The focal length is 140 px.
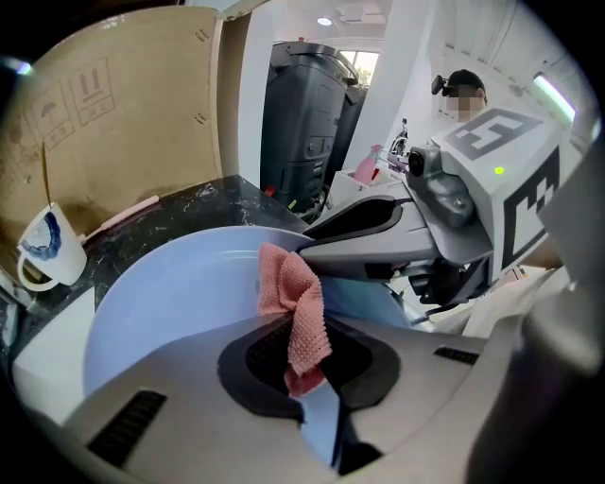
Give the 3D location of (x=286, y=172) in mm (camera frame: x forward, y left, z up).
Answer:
(697, 83, 363)

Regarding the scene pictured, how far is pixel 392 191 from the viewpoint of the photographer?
11.7 centimetres

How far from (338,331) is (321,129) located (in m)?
0.890

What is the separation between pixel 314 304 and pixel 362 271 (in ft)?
0.135

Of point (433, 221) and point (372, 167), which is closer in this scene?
point (433, 221)

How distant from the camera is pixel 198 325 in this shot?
97 mm

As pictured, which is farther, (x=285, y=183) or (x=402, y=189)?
(x=285, y=183)

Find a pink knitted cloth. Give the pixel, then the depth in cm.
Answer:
(295, 307), 10.0 cm

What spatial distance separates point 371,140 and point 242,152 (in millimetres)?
847

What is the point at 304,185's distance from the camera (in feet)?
2.785

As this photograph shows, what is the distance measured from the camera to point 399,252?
0.245 feet

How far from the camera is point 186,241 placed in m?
0.106

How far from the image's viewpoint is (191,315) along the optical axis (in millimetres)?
99

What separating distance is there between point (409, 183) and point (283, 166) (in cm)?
68.2

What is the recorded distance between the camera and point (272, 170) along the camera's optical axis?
0.681m

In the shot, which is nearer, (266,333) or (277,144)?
(266,333)

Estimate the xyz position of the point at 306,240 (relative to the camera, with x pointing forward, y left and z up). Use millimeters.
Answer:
(135, -4, 1)

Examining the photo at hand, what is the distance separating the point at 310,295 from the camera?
0.099 m
